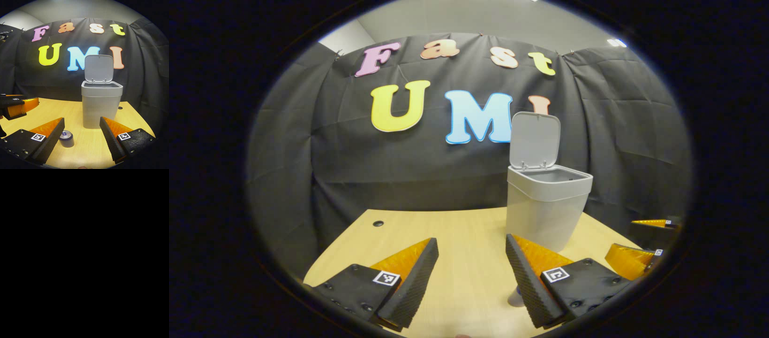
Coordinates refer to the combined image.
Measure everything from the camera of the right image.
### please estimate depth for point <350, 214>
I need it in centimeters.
70.1

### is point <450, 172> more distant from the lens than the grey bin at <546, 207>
yep

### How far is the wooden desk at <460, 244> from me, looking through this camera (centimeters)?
49.3

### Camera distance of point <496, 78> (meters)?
0.701

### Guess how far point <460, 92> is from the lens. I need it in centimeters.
67.5

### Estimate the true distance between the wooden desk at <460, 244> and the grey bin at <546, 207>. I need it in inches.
13.7

